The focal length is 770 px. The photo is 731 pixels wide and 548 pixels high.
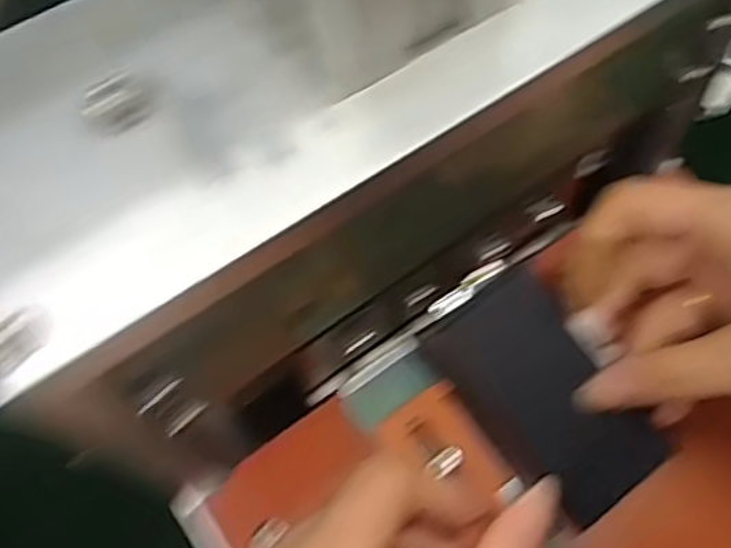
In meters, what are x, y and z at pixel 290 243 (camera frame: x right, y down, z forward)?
(-0.015, -0.007, 0.166)

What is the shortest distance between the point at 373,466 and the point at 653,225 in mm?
118

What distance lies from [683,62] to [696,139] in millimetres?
264

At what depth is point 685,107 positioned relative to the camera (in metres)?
0.27

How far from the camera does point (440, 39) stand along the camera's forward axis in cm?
17.5

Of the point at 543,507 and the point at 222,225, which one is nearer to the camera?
the point at 222,225

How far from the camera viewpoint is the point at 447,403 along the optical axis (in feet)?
0.87

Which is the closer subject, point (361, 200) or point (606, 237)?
point (361, 200)

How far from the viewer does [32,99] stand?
0.579 ft

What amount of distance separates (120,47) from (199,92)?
0.02 meters

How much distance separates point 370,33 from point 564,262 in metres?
0.13

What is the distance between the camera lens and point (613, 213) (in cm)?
24.8

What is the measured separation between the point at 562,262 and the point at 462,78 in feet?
0.34

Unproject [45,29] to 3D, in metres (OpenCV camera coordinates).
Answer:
(-0.072, -0.056, 0.185)

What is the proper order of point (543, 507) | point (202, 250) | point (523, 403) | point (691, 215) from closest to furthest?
point (202, 250) → point (543, 507) → point (691, 215) → point (523, 403)

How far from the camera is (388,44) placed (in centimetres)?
16.7

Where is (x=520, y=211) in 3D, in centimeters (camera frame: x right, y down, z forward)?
(5.5, -2.2, 26.8)

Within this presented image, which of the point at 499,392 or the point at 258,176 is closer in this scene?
the point at 258,176

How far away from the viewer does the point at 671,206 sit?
24.2 centimetres

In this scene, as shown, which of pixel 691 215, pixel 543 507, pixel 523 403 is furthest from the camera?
pixel 523 403

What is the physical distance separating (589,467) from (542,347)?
44 mm

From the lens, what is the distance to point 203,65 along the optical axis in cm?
17.6

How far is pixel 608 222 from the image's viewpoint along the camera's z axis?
9.82 inches
